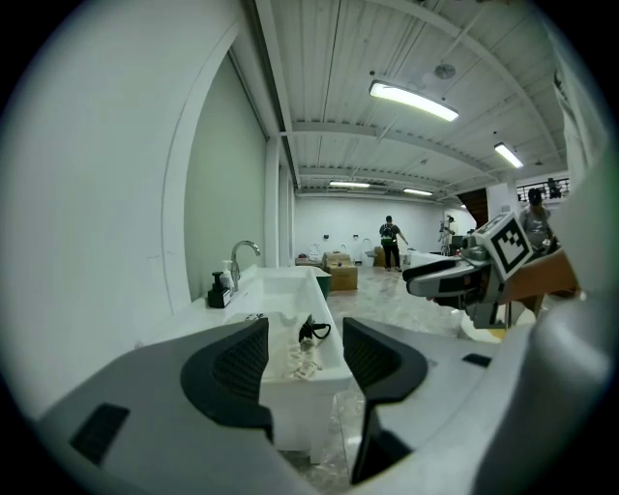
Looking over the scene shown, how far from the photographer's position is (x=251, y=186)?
4.895 ft

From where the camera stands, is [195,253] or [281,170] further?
[281,170]

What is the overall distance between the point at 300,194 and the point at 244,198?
12.004ft

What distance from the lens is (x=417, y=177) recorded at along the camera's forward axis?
3707mm

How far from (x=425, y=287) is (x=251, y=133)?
1.975m

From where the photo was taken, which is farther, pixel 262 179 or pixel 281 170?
pixel 281 170

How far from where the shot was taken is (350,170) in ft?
12.163

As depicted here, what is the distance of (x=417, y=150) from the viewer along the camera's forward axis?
2.398 metres

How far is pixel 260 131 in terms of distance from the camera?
165.5 centimetres

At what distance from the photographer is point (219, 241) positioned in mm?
878

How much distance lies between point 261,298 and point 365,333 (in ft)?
3.186

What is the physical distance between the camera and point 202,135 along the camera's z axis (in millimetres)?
597

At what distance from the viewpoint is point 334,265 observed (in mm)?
2958

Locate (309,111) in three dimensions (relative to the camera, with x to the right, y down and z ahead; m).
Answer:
(0.002, -2.095, 1.759)

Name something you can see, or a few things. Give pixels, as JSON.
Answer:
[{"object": "cord", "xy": [311, 332]}]

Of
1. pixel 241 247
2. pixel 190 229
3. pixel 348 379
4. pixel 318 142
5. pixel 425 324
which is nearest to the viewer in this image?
pixel 348 379

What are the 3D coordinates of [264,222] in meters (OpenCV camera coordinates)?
(-0.637, -0.362, 2.034)

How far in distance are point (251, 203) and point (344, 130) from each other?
1975mm
